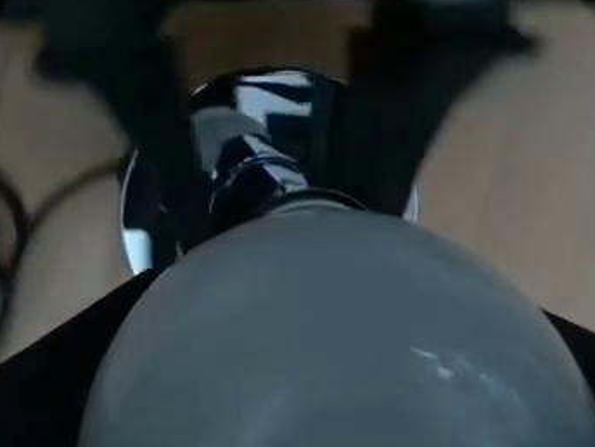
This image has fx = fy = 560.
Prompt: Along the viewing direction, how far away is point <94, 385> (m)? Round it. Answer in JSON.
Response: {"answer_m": 0.07}

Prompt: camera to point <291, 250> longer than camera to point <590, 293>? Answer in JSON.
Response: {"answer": false}

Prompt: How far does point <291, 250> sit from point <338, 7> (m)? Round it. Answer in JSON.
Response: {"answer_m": 0.14}

